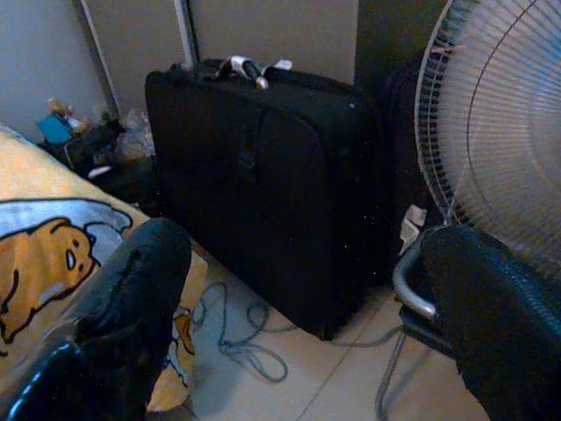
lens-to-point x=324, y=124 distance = 58.5 cm
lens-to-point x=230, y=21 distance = 94.6 cm
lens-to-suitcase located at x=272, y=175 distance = 67.6 cm
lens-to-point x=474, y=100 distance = 39.2 cm
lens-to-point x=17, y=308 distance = 45.6 cm
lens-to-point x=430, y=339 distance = 44.6 cm
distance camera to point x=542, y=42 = 32.7 cm
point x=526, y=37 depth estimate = 33.5 cm
